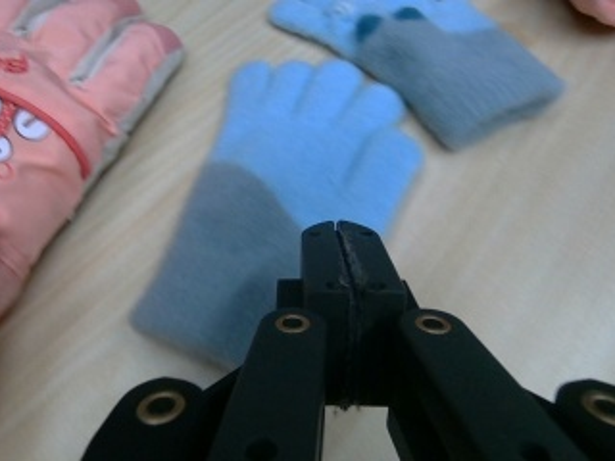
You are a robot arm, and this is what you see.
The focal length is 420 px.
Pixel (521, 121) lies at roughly 0.175 m from the camera.
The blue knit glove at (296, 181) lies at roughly 0.157 m from the camera.
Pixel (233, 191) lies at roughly 0.152 m from the camera.
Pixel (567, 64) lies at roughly 0.191 m from the camera.
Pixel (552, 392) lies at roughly 0.125 m from the camera.
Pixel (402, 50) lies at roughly 0.173 m from the camera.
